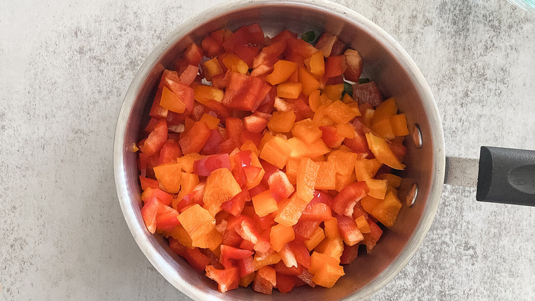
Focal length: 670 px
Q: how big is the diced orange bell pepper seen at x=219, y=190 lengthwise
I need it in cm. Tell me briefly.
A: Estimated 2.5 centimetres.
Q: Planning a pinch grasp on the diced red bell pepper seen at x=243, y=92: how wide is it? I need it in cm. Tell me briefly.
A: Approximately 2.5 centimetres.
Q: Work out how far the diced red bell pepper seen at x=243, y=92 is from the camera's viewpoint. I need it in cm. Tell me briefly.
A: Roughly 39.3 centimetres.
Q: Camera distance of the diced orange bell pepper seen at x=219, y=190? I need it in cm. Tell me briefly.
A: Roughly 37.1 centimetres from the viewpoint.
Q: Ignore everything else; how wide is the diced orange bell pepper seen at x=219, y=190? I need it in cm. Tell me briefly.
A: 1.7 centimetres
